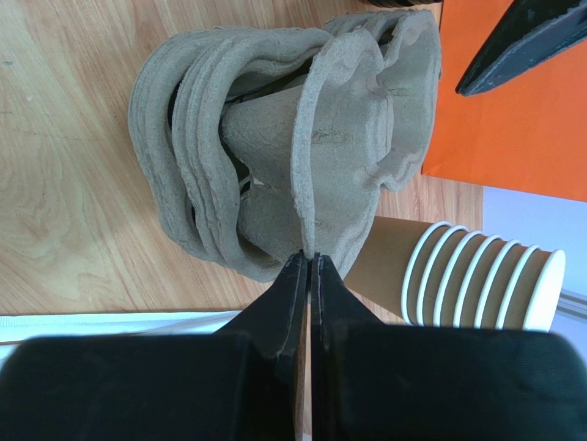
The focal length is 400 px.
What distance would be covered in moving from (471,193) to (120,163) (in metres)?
0.515

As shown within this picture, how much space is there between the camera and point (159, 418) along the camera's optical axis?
3.1 centimetres

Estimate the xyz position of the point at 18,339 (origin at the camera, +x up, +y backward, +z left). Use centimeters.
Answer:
(-5.6, -19.0, 13.0)

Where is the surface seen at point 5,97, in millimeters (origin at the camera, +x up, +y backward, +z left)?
(52, -170, 122)

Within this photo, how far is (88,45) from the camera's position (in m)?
0.187

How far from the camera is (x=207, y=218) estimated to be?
156 millimetres

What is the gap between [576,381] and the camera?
0.031 m

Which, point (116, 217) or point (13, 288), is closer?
point (13, 288)

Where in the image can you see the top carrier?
[335,138]

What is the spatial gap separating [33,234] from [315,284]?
15.0cm

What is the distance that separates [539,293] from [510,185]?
0.189m

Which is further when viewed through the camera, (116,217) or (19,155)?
(116,217)

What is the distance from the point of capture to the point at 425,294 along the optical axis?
0.270 m

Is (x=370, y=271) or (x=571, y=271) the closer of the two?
(x=370, y=271)

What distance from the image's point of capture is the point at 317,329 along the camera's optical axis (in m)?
0.080

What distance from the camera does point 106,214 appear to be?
21.0cm

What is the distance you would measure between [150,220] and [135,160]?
0.035m

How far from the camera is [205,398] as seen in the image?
31 millimetres
